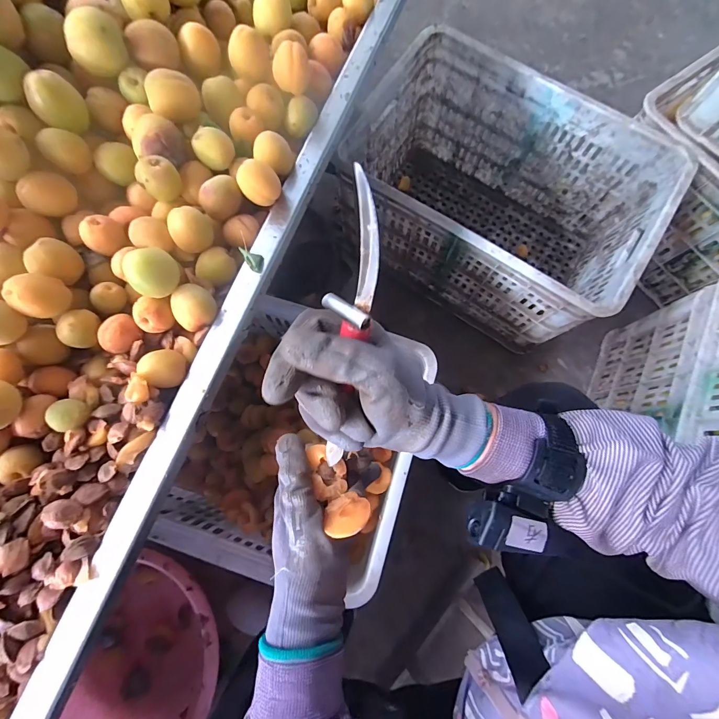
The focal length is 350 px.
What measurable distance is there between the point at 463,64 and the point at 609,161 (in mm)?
334

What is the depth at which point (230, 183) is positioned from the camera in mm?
331

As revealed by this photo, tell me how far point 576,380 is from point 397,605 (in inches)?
23.53

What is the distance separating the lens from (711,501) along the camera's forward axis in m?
0.210

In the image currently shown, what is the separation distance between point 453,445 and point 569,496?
86 millimetres

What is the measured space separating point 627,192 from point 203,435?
37.19 inches

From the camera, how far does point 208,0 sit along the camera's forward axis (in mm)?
383

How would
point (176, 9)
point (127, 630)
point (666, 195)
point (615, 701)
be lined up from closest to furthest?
point (615, 701)
point (176, 9)
point (666, 195)
point (127, 630)

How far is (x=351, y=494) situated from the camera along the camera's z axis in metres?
0.272

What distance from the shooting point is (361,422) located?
0.216m

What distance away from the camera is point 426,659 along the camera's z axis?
620mm

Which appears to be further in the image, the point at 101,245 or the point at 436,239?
the point at 436,239

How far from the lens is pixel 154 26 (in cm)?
33.8

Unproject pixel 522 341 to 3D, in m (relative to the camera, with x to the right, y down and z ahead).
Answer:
(0.351, -0.038, 0.754)

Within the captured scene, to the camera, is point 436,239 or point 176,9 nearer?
point 176,9

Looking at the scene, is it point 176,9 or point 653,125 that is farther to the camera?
point 653,125

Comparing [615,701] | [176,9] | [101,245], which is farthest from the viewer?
[176,9]

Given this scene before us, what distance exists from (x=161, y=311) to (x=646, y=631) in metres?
0.419

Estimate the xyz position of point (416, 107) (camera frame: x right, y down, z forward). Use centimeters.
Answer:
(12.5, -55.1, 76.6)

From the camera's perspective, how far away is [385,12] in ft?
1.358

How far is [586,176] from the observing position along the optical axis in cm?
71.0

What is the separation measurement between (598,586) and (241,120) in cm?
54.9

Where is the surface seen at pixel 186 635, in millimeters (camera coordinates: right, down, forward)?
(-330, 525, 667)
